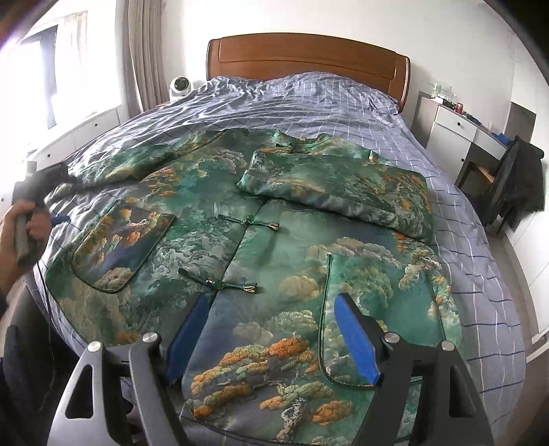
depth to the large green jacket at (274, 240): 0.269 meters
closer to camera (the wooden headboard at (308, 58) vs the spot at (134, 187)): the spot at (134, 187)
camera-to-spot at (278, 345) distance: 0.175 meters
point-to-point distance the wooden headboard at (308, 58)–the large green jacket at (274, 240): 1.831 meters
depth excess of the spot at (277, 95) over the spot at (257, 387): 1.090 meters
